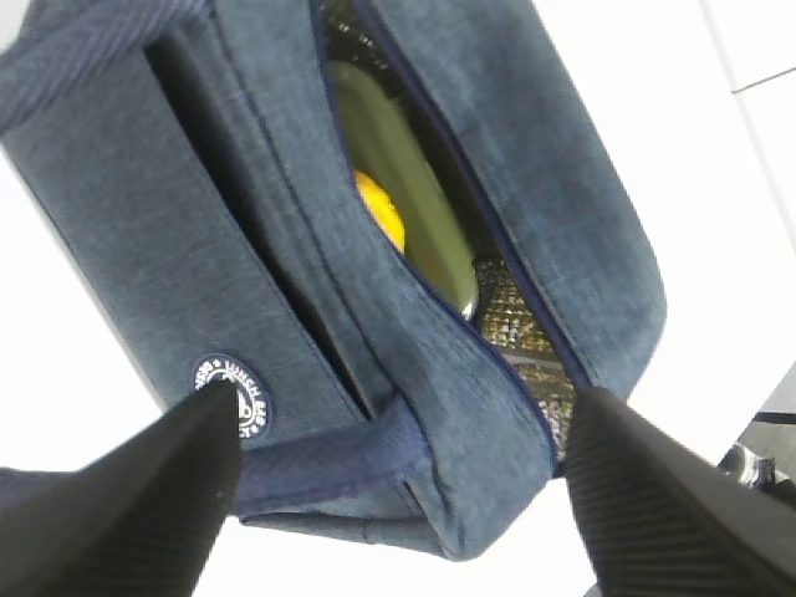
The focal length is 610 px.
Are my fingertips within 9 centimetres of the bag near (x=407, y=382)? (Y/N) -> Y.
